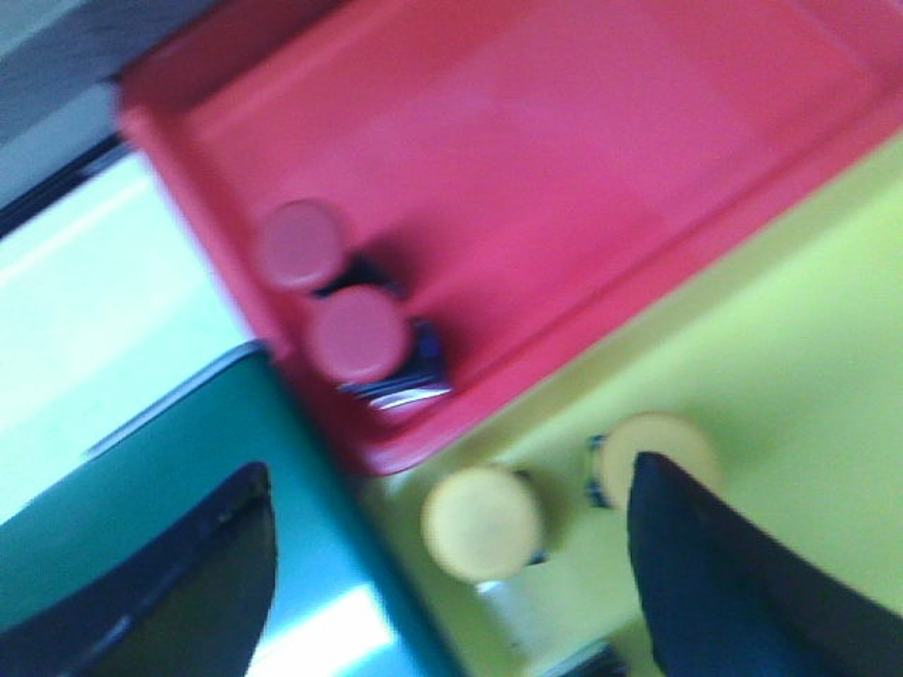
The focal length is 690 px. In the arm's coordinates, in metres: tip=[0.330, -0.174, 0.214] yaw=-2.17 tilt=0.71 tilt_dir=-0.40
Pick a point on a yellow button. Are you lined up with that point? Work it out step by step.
Yellow button: at (481, 521)
Going straight down, the gripper lands at: (526, 535)
Offset right in the picture ≈ -0.014 m
Offset up in the picture ≈ 0.005 m
Picture right, in the arm's axes = (cos(yaw), sin(yaw)) = (cos(-2.17), sin(-2.17)) = (-0.564, -0.826)
Picture up, in the arm's axes = (-sin(yaw), cos(yaw)) = (0.826, -0.564)
Move = offset right × picture right + offset up × picture up = -0.014 × (-0.564, -0.826) + 0.005 × (0.826, -0.564) = (0.012, 0.009) m
Goal = tip + move = (0.330, -0.174) + (0.012, 0.009) = (0.342, -0.165) m
Distance to move = √(0.012² + 0.009²) = 0.015 m
Lined up (within 0.02 m)? 0.015 < 0.02, so yes
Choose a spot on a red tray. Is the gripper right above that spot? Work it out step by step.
Red tray: at (543, 161)
Going straight down, the gripper lands at: (526, 535)
Offset right in the picture ≈ 0.013 m
Offset up in the picture ≈ 0.177 m
Picture right, in the arm's axes = (cos(yaw), sin(yaw)) = (cos(-2.17), sin(-2.17)) = (-0.564, -0.826)
Picture up, in the arm's axes = (-sin(yaw), cos(yaw)) = (0.826, -0.564)
Move = offset right × picture right + offset up × picture up = 0.013 × (-0.564, -0.826) + 0.177 × (0.826, -0.564) = (0.139, -0.111) m
Goal = tip + move = (0.330, -0.174) + (0.139, -0.111) = (0.469, -0.285) m
Distance to move = √(0.139² + (-0.111)²) = 0.178 m
Lined up (within 0.02 m)? 0.178 ≥ 0.02, so no
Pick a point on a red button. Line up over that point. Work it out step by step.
Red button: at (359, 339)
Going straight down, the gripper lands at: (526, 535)
Offset right in the picture ≈ -0.057 m
Offset up in the picture ≈ 0.069 m
Picture right, in the arm's axes = (cos(yaw), sin(yaw)) = (cos(-2.17), sin(-2.17)) = (-0.564, -0.826)
Picture up, in the arm's axes = (-sin(yaw), cos(yaw)) = (0.826, -0.564)
Move = offset right × picture right + offset up × picture up = -0.057 × (-0.564, -0.826) + 0.069 × (0.826, -0.564) = (0.089, 0.008) m
Goal = tip + move = (0.330, -0.174) + (0.089, 0.008) = (0.419, -0.166) m
Distance to move = √(0.089² + 0.008²) = 0.089 m
Lined up before the move (within 0.02 m)? 0.089 ≥ 0.02, so no
